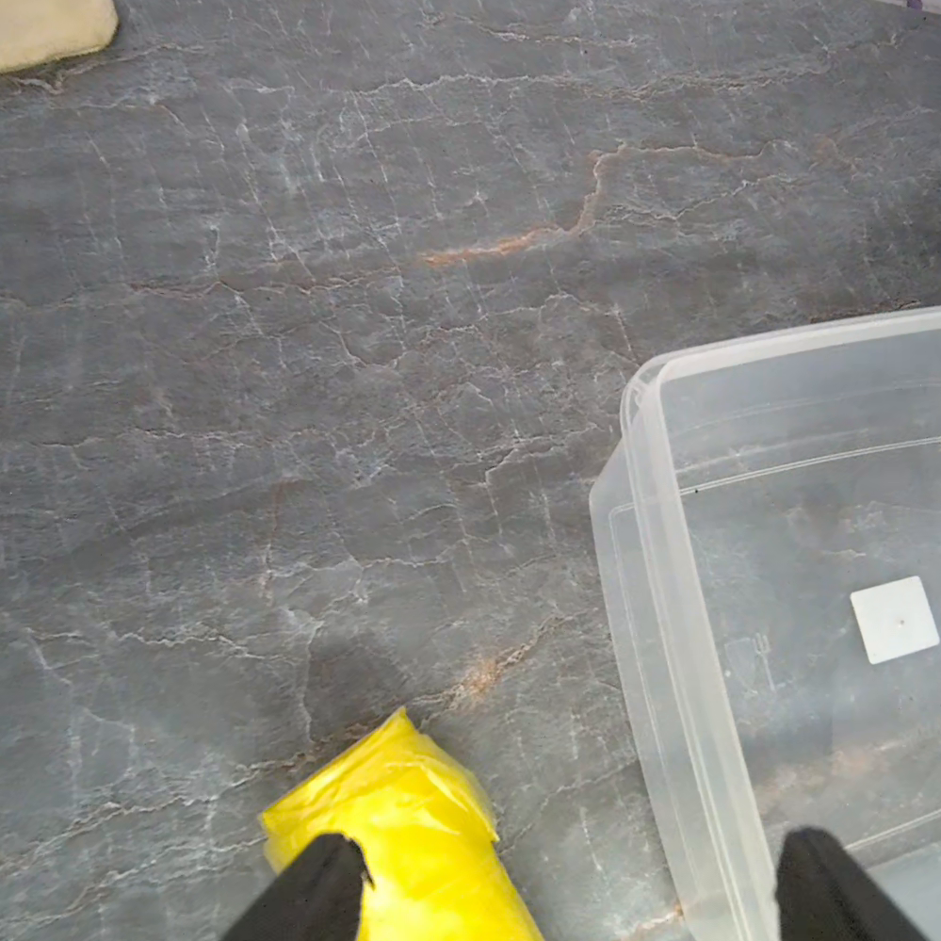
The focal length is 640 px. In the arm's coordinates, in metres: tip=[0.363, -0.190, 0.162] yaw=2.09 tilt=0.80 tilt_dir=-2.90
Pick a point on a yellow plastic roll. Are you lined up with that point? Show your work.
Yellow plastic roll: at (450, 926)
Where the gripper would land if it went straight down: (463, 785)
Gap right in the image ≈ -0.004 m
Gap up in the image ≈ -0.035 m
Image right, in the arm's axes = (cos(yaw), sin(yaw)) = (cos(2.09), sin(2.09)) = (-0.496, 0.868)
Image up, in the arm's axes = (-sin(yaw), cos(yaw)) = (-0.868, -0.496)
Move = gap right × image right + gap up × image up = -0.004 × (-0.496, 0.868) + (-0.035) × (-0.868, -0.496) = (0.032, 0.014) m
Goal = tip + move = (0.363, -0.190) + (0.032, 0.014) = (0.395, -0.176) m
Distance to move = √(0.032² + 0.014²) = 0.035 m
Lined up (within 0.02 m)? 0.035 ≥ 0.02, so no
